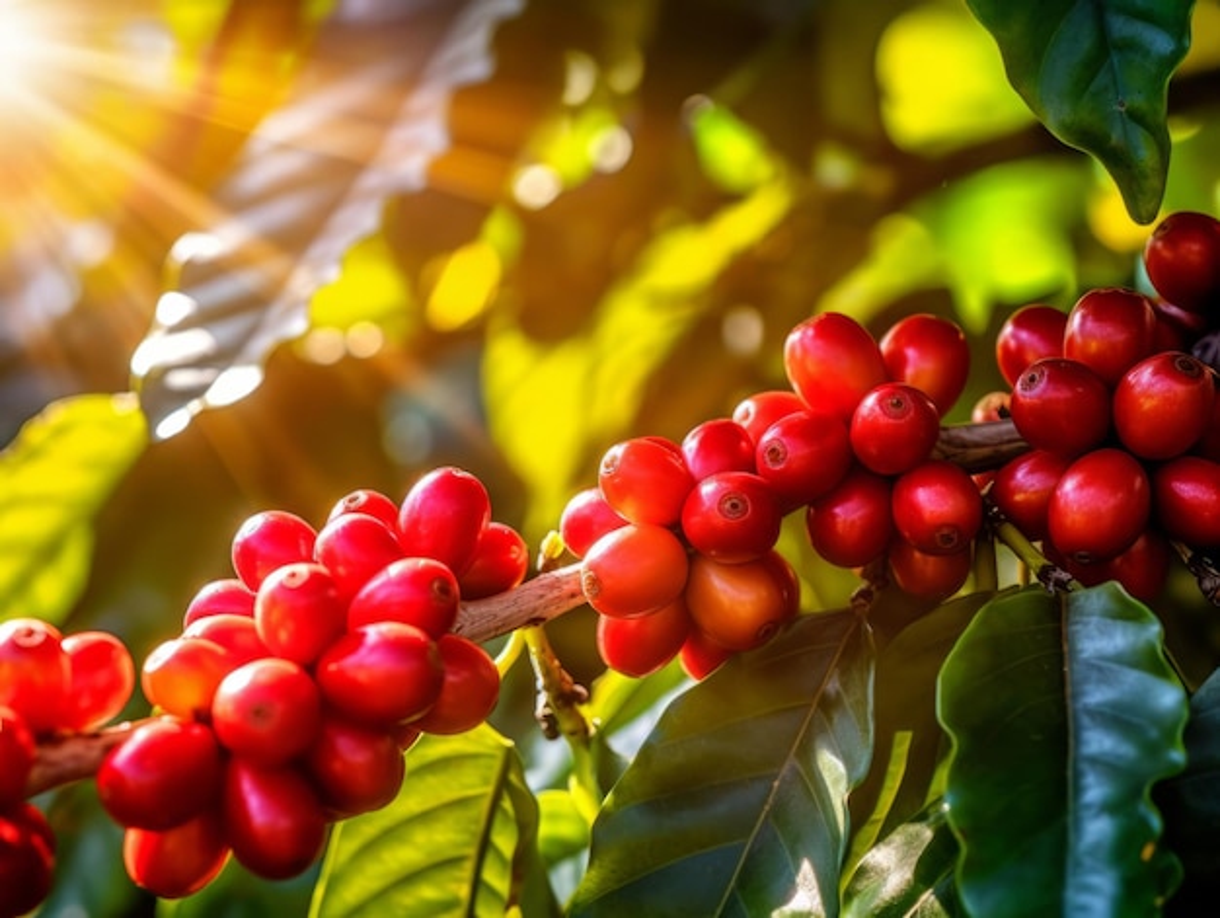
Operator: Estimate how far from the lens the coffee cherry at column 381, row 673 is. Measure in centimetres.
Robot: roughly 24.4cm
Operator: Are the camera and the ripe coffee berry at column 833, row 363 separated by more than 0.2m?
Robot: yep
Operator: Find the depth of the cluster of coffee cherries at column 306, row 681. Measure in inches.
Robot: roughly 9.6in
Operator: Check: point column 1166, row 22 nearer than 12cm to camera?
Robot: nope
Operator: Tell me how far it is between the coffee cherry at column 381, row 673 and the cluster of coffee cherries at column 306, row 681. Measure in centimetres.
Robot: roughly 0.9cm
